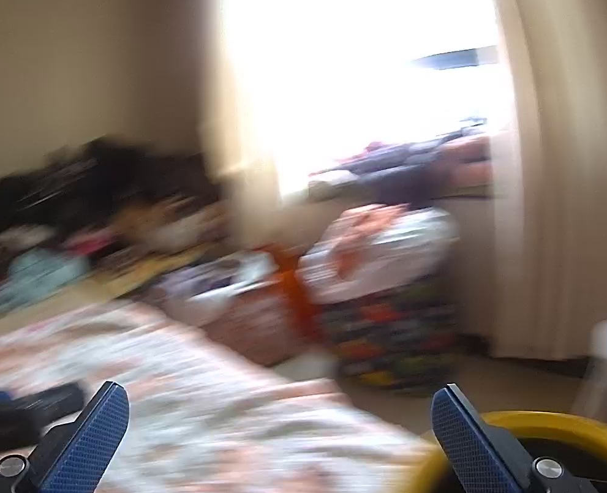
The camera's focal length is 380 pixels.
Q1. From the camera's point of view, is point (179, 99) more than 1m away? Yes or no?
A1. yes

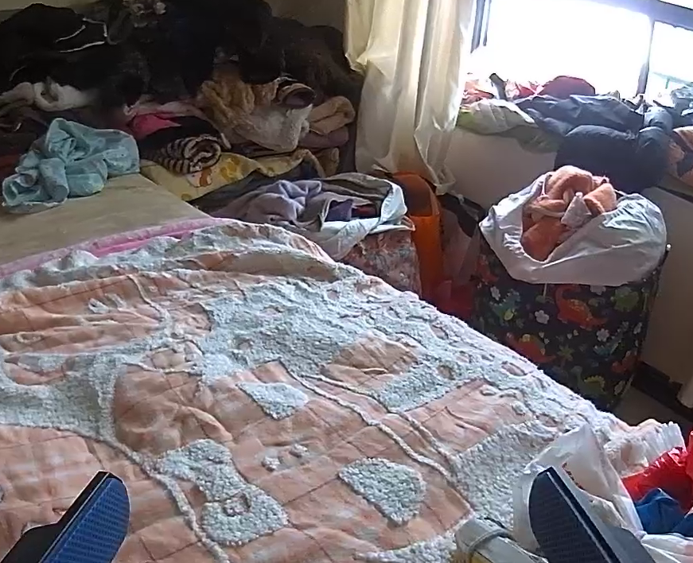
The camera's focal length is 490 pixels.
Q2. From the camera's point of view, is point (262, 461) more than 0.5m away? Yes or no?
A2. no

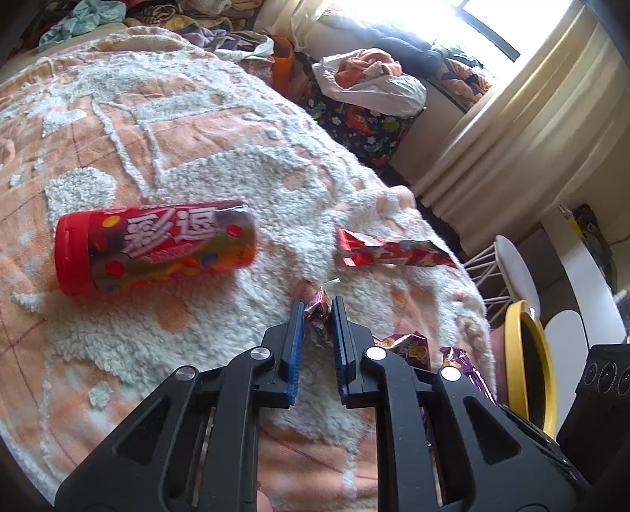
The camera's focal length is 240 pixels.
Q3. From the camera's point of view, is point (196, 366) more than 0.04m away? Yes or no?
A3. yes

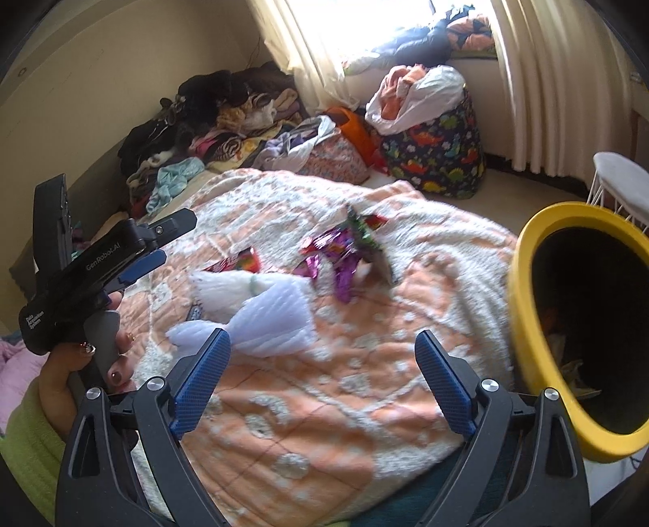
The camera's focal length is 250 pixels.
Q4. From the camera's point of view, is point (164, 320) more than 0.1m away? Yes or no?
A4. yes

